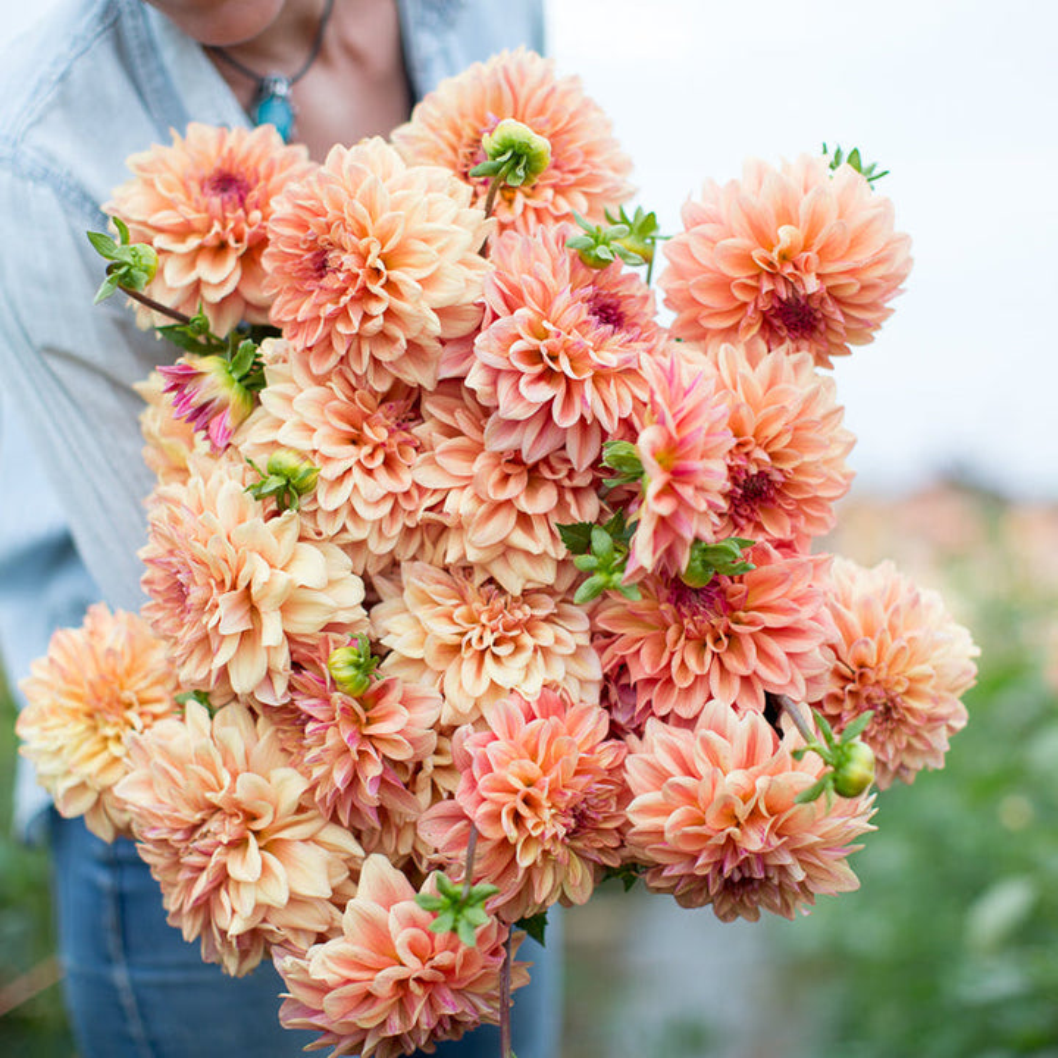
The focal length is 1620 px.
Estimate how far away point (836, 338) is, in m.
0.803
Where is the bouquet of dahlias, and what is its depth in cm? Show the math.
Location: (490, 551)
Edge pixels: (343, 1051), (607, 125)
Size in the image = √((607 − 343)² + (1051 − 125)²) = 963 px
Real size ≈ 45.5 cm
Depth = focal length × real size / size in the image = 1620 × 45.5 / 963 = 76.5 cm
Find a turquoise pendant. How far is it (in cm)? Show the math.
Location: (274, 106)
Edge pixels: (268, 77), (284, 141)
Size in the image = √((284 − 268)² + (141 − 77)²) = 66 px
Real size ≈ 4.1 cm
Depth = focal length × real size / size in the image = 1620 × 4.1 / 66 = 100.6 cm
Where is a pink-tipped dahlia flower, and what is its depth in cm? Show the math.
Location: (234, 835)
Edge pixels: (166, 720), (299, 947)
Size in the image = √((299 − 166)² + (947 − 720)²) = 263 px
Real size ≈ 12.6 cm
Depth = focal length × real size / size in the image = 1620 × 12.6 / 263 = 77.6 cm
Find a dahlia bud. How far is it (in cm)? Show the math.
Location: (513, 153)
Edge pixels: (470, 171), (550, 153)
Size in the image = √((550 − 470)² + (171 − 153)²) = 82 px
Real size ≈ 3.9 cm
Depth = focal length × real size / size in the image = 1620 × 3.9 / 82 = 77.0 cm
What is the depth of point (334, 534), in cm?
76.5
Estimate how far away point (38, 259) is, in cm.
90.4
